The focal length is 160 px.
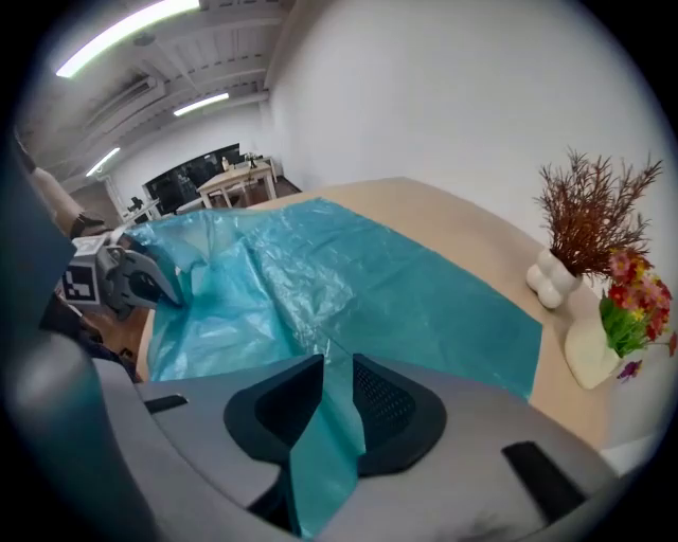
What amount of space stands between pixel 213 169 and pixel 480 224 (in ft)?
14.773

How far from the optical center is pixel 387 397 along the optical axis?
6.8cm

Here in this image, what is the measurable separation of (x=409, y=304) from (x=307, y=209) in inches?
14.44

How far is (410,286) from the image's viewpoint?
0.220 metres

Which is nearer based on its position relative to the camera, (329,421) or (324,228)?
(329,421)

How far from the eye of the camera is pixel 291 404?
0.066 m

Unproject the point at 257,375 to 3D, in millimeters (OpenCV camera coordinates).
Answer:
(-39, 49, 64)

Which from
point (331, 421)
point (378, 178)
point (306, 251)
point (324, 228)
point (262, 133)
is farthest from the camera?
point (262, 133)

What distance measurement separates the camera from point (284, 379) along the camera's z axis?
0.209ft

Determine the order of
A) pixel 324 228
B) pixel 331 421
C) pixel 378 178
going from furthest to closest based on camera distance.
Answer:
1. pixel 378 178
2. pixel 324 228
3. pixel 331 421

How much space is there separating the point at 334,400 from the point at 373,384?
0.076 metres

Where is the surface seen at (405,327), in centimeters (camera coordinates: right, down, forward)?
(7.7, 6.4, 17.5)

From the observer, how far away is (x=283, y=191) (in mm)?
3182

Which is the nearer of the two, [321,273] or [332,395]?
[332,395]

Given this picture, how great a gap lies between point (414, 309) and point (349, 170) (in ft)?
4.352

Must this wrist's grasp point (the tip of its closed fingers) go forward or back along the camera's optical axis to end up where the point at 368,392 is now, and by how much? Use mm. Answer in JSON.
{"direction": "back", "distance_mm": 22}

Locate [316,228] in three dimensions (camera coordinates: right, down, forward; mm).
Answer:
(-53, -101, 346)

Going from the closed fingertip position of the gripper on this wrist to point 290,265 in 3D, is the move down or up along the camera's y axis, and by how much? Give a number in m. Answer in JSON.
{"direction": "up", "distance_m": 0.067}

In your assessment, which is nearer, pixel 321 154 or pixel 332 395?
pixel 332 395

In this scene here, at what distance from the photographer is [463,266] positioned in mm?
246

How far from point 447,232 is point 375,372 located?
1.231ft

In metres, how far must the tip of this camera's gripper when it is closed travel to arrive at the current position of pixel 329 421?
0.080

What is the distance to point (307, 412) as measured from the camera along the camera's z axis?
8.0 centimetres

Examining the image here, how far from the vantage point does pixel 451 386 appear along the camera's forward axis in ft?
0.176

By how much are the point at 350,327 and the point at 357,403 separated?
0.294ft

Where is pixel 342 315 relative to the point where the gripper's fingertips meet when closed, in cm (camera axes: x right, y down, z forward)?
(1.0, -0.1, 8.5)

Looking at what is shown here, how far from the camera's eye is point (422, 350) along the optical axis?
153 mm
